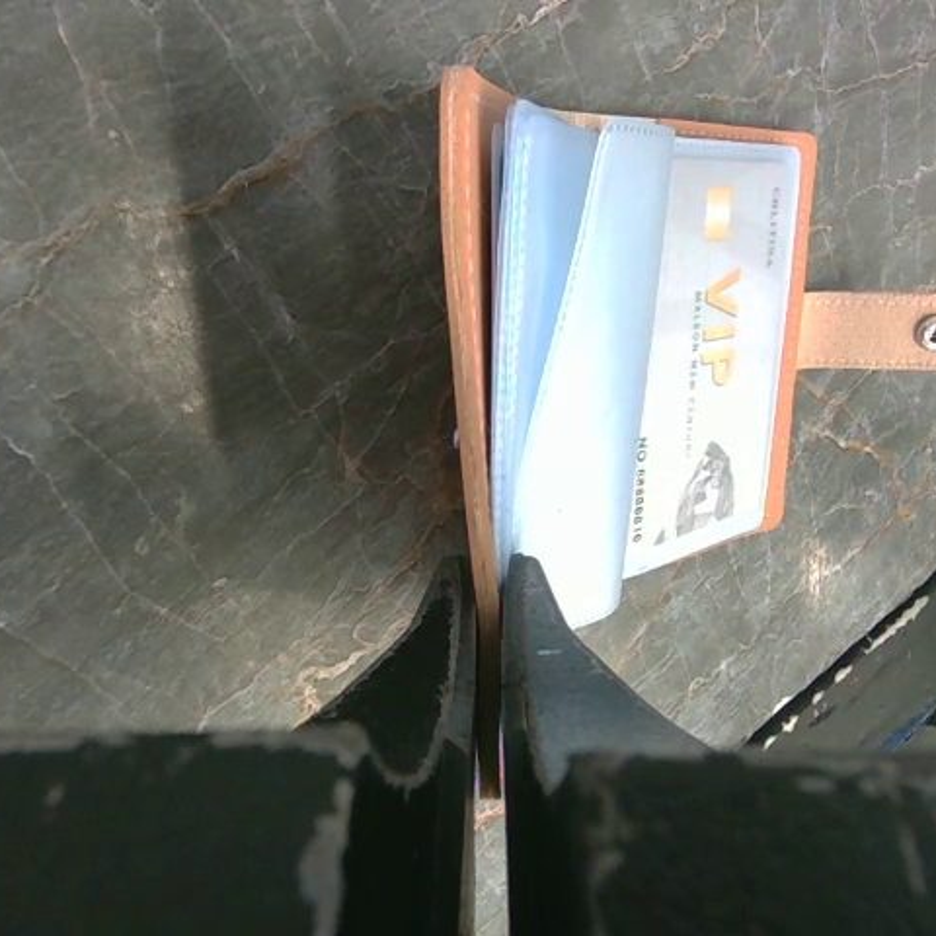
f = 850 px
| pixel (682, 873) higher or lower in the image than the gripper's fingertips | lower |
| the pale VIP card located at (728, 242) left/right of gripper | right |
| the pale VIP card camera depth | 19 centimetres |
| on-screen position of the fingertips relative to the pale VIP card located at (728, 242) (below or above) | below |
